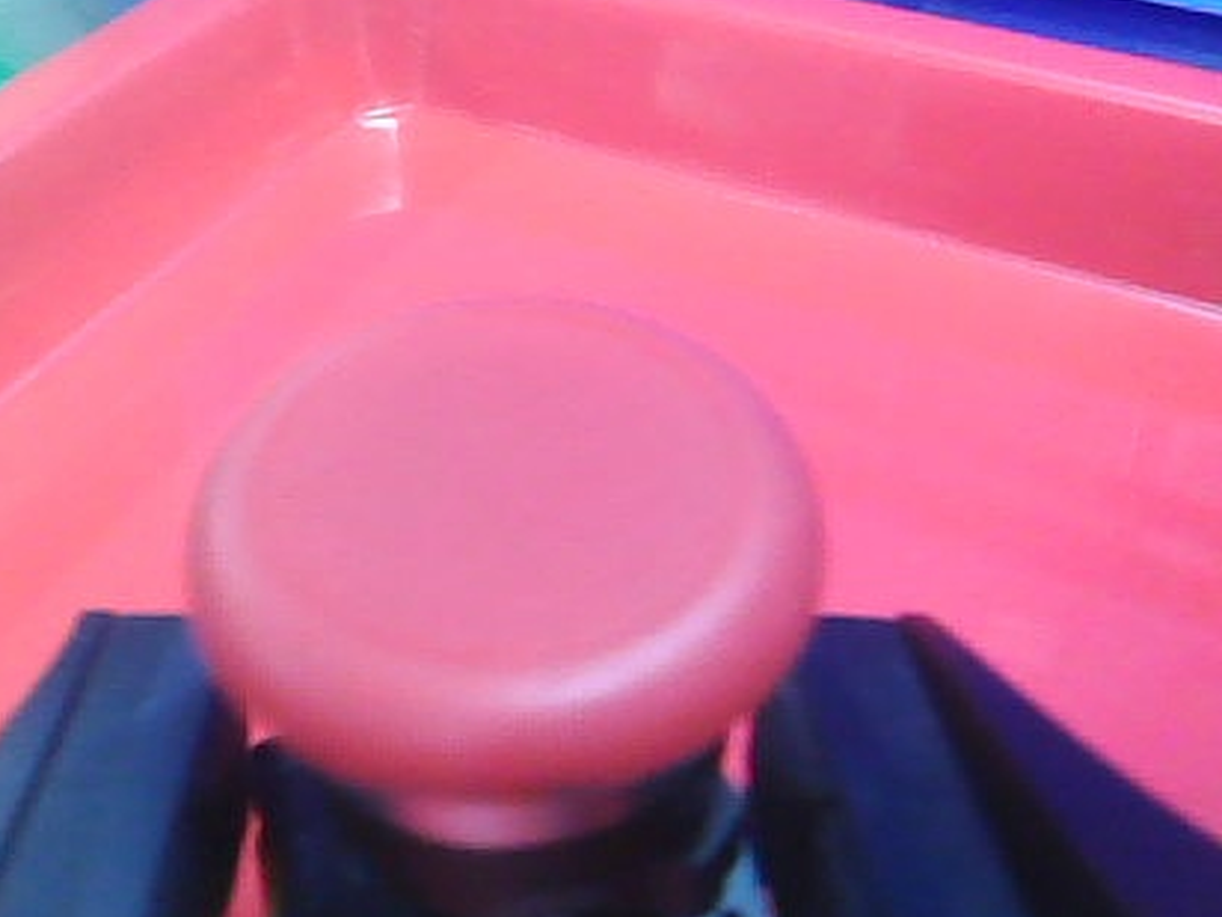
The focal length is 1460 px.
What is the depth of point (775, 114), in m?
0.242
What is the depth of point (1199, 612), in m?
0.180
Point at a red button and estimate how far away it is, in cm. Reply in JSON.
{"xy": [508, 556], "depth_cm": 8.6}
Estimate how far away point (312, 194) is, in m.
0.249
